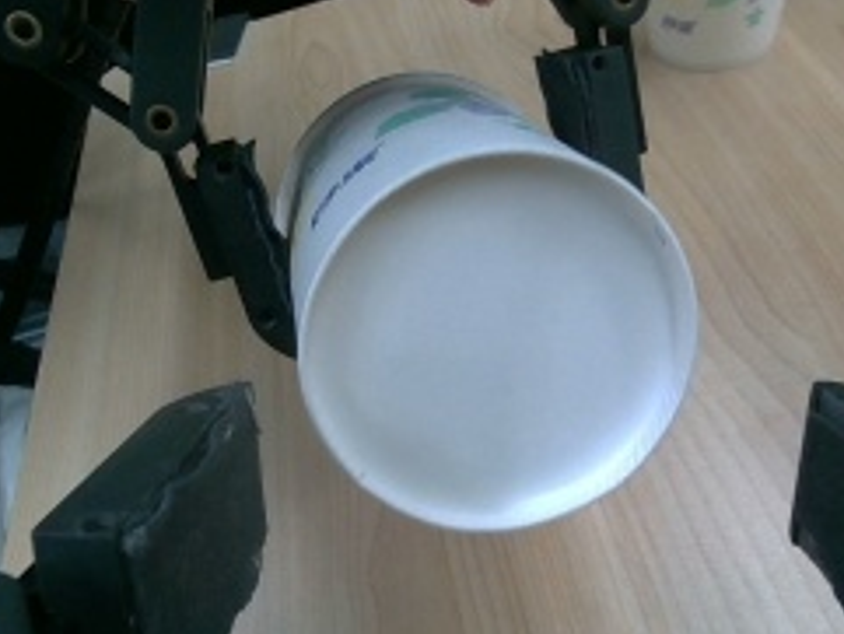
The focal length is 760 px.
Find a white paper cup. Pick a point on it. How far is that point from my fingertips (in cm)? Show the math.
Where the fingertips would meet: pixel (528, 432), depth ≈ 11.2 cm
White paper cup: pixel (499, 292), depth ≈ 10.8 cm
Ahead = object depth - fingertip depth = 10.8 - 11.2 = -0.4 cm
Right of the fingertips ≈ -0.4 cm
Down from the fingertips ≈ -2.0 cm
Distance = √(ahead² + right² + down²) = √((-0.4)² + (-0.4)² + (-2.0)²) = 2.1 cm
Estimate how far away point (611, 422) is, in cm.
11.7
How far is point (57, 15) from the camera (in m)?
0.125
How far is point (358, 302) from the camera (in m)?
0.107
